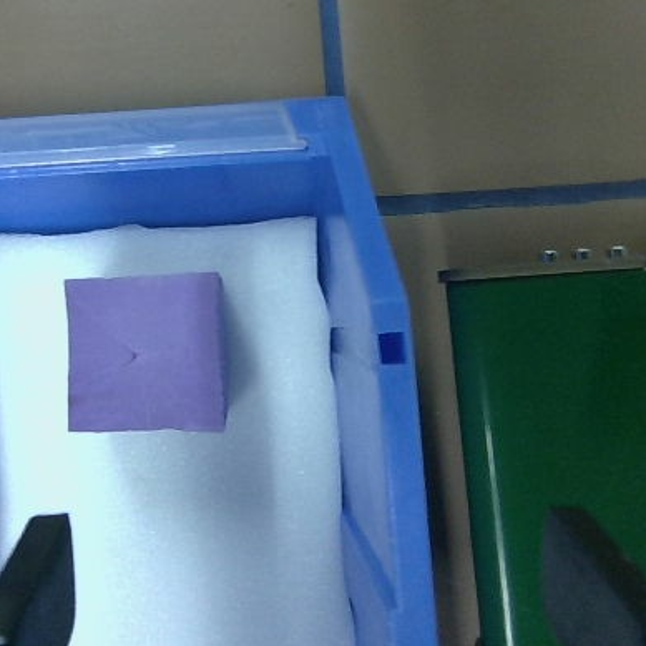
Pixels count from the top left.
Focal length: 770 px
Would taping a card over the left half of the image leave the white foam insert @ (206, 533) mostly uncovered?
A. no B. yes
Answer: A. no
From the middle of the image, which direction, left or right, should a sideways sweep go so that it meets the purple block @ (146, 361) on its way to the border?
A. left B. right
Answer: A. left
